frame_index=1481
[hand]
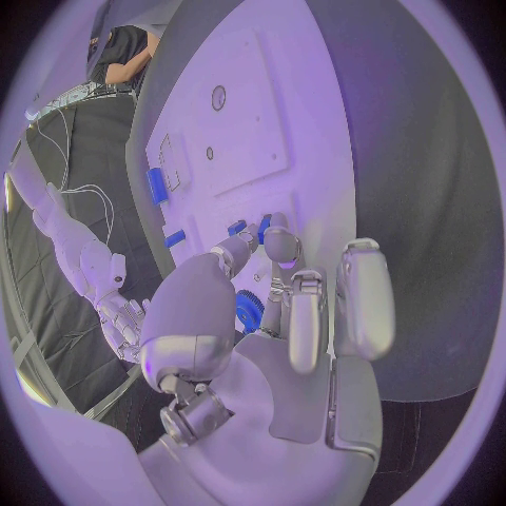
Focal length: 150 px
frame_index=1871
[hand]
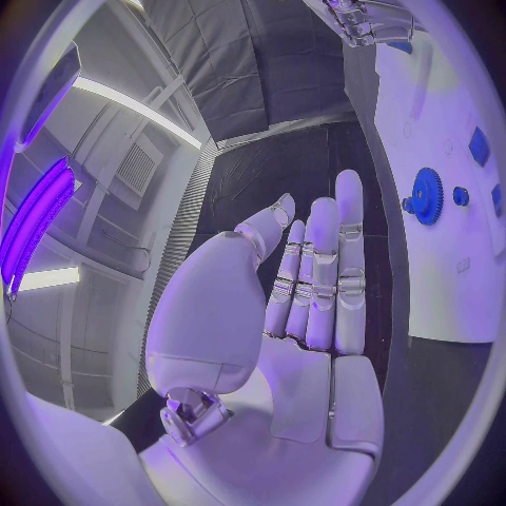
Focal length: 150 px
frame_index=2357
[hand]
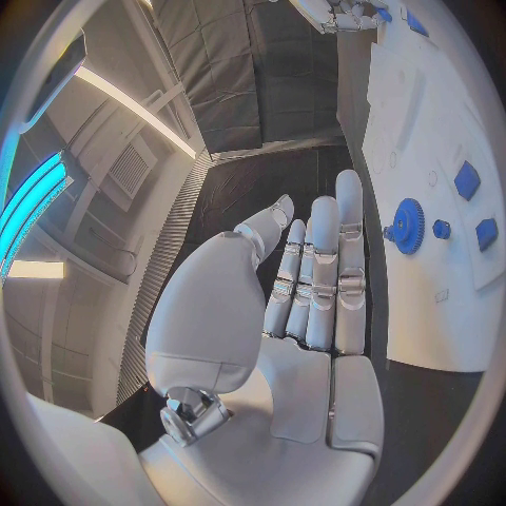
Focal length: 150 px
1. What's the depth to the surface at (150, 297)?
45 inches.
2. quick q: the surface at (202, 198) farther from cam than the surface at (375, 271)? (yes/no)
Yes.
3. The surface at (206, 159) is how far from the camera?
60 inches.
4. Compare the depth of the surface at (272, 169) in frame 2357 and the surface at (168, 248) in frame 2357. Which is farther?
The surface at (168, 248) in frame 2357.
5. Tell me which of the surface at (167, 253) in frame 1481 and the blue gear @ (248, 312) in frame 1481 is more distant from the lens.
The surface at (167, 253) in frame 1481.
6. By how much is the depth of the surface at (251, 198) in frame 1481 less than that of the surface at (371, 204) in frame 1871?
17 inches.
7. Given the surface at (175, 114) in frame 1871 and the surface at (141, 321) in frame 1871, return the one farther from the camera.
The surface at (175, 114) in frame 1871.
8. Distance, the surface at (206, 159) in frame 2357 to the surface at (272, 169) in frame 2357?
38 inches.
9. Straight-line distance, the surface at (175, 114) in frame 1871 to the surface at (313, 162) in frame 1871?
98 inches.
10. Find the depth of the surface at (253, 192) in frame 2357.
39 inches.
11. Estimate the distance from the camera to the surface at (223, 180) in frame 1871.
45 inches.
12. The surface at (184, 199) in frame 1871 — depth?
57 inches.
